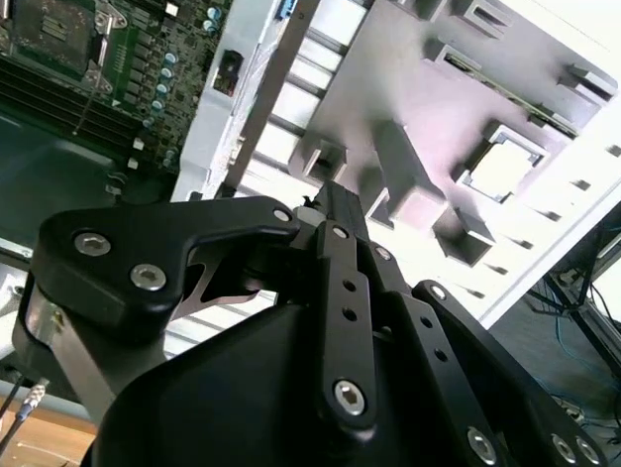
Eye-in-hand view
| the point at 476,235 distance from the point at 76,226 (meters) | 0.353 |
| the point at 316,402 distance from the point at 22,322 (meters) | 0.065 |
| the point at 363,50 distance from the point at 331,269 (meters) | 0.279 |
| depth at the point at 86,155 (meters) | 0.357 |
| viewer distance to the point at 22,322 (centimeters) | 8.1 |
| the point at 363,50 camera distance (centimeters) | 32.2 |
